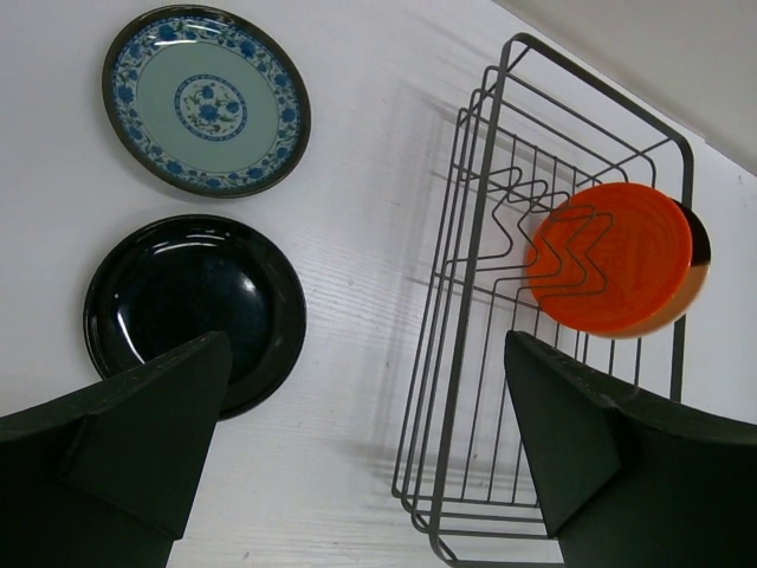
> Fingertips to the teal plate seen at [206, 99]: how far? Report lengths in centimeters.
29.6 centimeters
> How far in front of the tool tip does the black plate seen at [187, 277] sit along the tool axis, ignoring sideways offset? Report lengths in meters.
0.140 meters
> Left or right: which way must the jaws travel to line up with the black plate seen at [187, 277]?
Left
